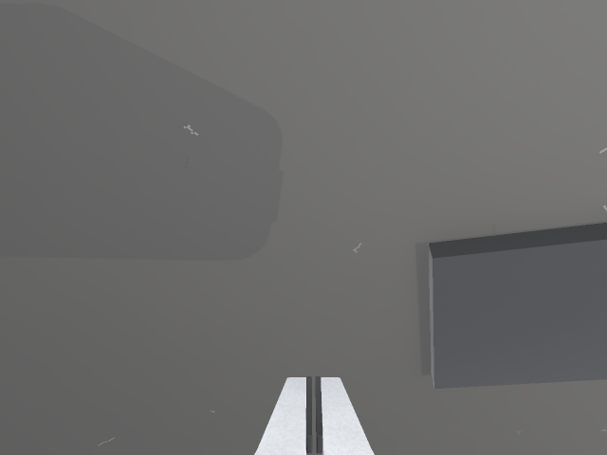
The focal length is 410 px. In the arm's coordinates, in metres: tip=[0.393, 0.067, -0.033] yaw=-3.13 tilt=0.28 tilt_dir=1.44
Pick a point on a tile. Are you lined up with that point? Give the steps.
Tile: pixel (519, 308)
Spot straight below the gripper: (318, 230)
Offset right in the image ≈ 0.087 m
Offset up in the image ≈ -0.035 m
Image right, in the arm's axes = (cos(yaw), sin(yaw)) = (cos(-3.13), sin(-3.13)) = (-1.000, -0.012)
Image up, in the arm's axes = (-sin(yaw), cos(yaw)) = (0.012, -1.000)
Move = offset right × image right + offset up × image up = 0.087 × (-1.000, -0.012) + (-0.035) × (0.012, -1.000) = (-0.087, 0.034) m
Goal = tip + move = (0.393, 0.067) + (-0.087, 0.034) = (0.306, 0.101) m
Length of the move = √((-0.087)² + 0.034²) = 0.093 m
Lined up (within 0.02 m)? 0.093 ≥ 0.02, so no
